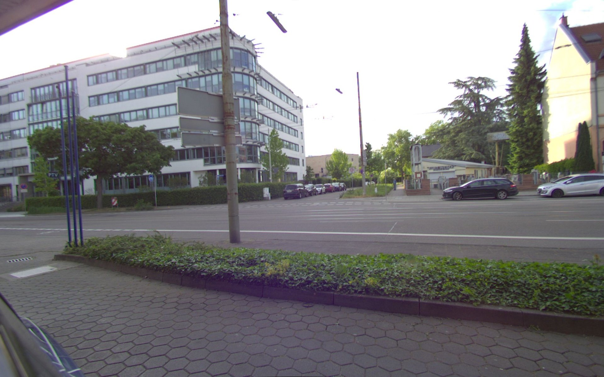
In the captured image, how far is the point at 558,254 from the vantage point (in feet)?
20.3

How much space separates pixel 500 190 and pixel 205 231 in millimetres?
20427

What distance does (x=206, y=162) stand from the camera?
45.1 m

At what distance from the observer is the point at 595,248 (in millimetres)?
7134

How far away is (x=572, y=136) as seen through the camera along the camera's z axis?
30.1 meters

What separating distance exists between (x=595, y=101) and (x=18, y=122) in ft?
254

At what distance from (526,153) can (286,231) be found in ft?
131

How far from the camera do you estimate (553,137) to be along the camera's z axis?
34.6 meters

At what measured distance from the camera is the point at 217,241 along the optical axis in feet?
33.5

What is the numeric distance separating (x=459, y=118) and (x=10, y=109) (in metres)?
89.0

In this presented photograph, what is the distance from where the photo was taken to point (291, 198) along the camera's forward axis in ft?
111

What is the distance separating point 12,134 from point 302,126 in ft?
178

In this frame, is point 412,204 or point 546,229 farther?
point 412,204

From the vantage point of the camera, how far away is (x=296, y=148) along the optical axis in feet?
226

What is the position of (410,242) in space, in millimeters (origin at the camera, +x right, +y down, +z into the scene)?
(3183, 1510, 8812)

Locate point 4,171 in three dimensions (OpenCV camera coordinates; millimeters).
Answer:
(-51239, -2743, 54986)

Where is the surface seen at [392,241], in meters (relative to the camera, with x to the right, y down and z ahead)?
(2.75, 1.53, 9.11)

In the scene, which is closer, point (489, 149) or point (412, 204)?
point (412, 204)

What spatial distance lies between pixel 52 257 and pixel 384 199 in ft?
77.2

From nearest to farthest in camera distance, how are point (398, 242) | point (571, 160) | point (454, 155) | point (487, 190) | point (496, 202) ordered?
point (398, 242) → point (496, 202) → point (487, 190) → point (571, 160) → point (454, 155)

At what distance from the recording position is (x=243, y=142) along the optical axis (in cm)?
1000

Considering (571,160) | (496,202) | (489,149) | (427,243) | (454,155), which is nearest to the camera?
(427,243)

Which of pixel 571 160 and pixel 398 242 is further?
pixel 571 160
